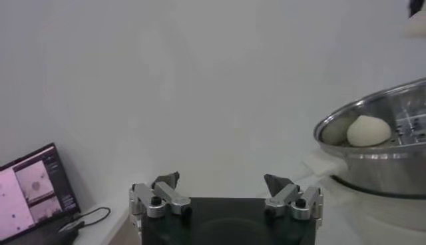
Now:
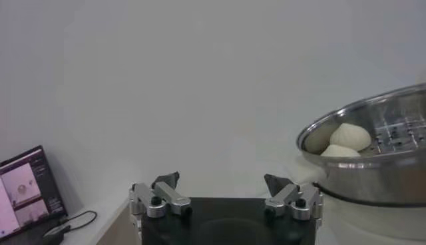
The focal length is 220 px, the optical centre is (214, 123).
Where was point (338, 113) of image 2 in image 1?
[356, 105]
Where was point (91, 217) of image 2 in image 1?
[104, 213]
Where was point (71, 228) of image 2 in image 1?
[85, 224]
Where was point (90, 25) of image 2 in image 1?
[100, 22]
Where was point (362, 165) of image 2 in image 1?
[386, 156]
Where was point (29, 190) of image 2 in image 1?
[43, 187]
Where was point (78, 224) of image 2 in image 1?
[92, 219]
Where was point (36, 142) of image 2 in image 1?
[49, 139]
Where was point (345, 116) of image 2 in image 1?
[363, 108]
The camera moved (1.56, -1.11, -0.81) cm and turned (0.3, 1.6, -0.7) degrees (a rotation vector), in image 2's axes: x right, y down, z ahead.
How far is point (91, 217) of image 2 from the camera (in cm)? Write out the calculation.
In image 1: (104, 213)
Lens distortion: small
Corrected for the turn = (104, 213) rotated by (-0.3, -1.6, 0.7) degrees = (95, 214)
Shift in x = 95 - 91 = 4 px, too small to triangulate
Depth by eye ≈ 60.6 cm
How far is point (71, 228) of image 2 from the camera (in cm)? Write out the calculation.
In image 1: (85, 224)
Lens distortion: small
Corrected for the turn = (85, 224) rotated by (-0.3, -1.6, 0.7) degrees = (75, 225)
Shift in x = 75 - 71 = 4 px, too small to triangulate
Depth by eye ≈ 58.0 cm
